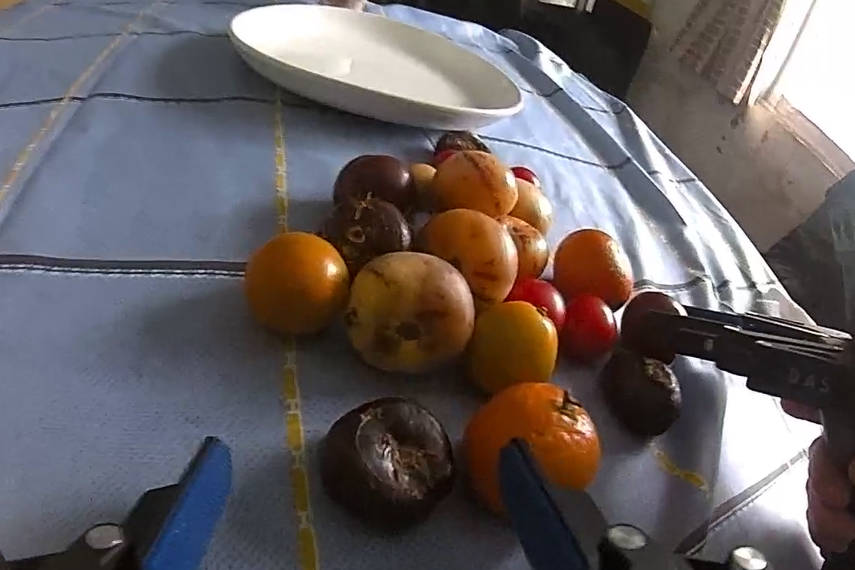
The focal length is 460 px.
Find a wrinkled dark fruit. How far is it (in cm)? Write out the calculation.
Location: (388, 461)
Opposite edges: (341, 415), (434, 509)
Size in pixels = √((434 - 341)² + (509 - 415)²) = 132 px
Real size ≈ 3.9 cm
Depth = focal length · real size / size in pixels = 460 · 3.9 / 132 = 13.6 cm
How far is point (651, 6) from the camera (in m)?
1.217
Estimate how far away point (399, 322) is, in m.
0.154
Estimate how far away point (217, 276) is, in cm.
18.4
